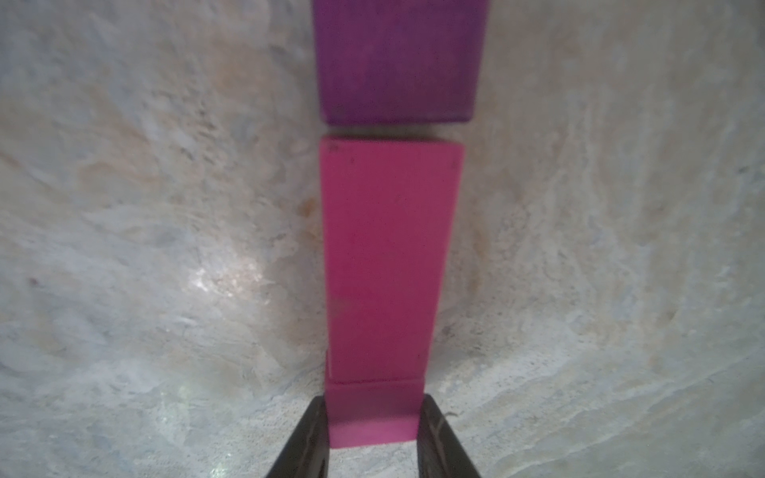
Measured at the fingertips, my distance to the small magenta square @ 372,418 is 9 mm.
